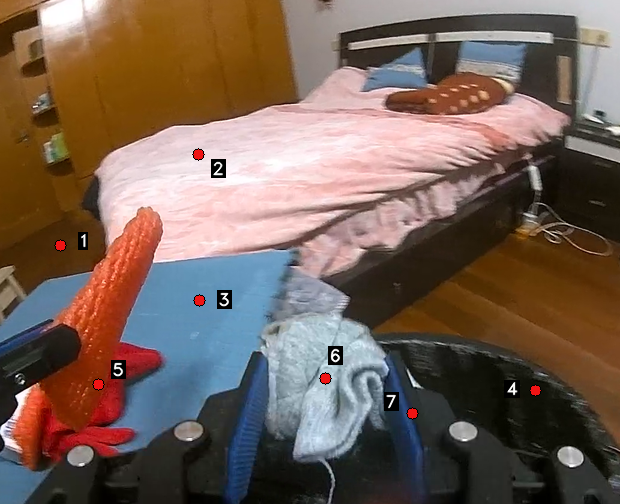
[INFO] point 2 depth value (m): 1.293
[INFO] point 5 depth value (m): 0.150
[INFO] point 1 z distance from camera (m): 2.474
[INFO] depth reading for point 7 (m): 0.083
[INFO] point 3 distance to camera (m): 0.501
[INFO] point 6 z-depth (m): 0.113
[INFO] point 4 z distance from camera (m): 0.275
